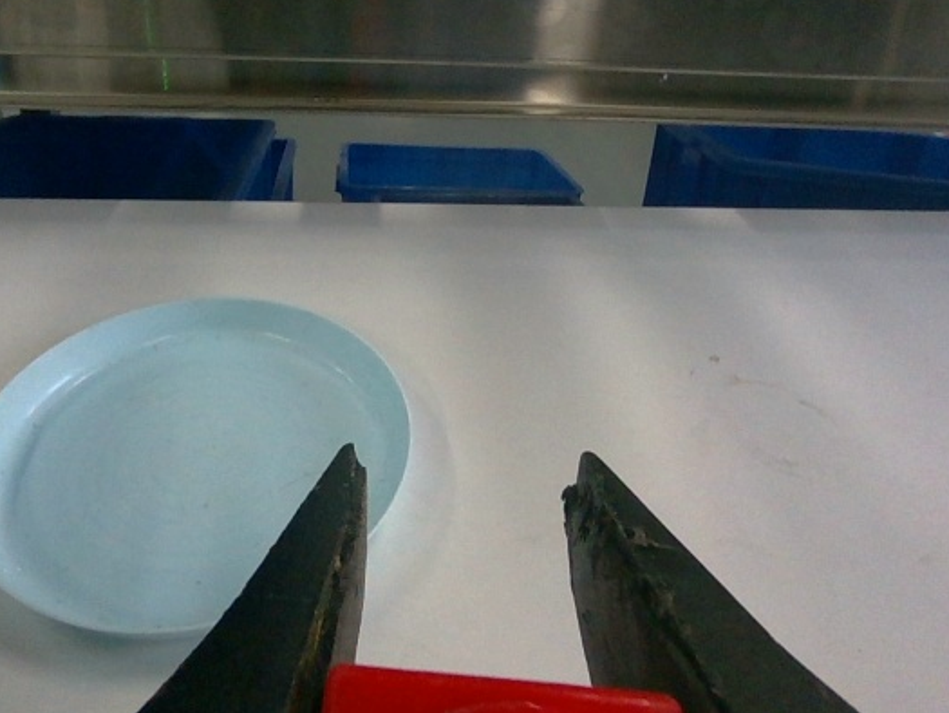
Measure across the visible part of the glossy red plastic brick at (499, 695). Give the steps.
Physical span: about 3.2 cm
Endpoints: (326, 695), (667, 695)
Span in the image = 667 - 326 = 341 px
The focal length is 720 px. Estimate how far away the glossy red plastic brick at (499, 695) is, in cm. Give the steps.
Depth = focal length * physical span / span in the image = 720 * 3.2 / 341 = 6.8 cm
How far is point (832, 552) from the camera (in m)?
0.299
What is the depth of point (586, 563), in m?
0.089
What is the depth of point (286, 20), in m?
0.421
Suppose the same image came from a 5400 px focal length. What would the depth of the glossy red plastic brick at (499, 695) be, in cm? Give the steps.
Depth = focal length * physical span / span in the image = 5400 * 3.2 / 341 = 50.7 cm
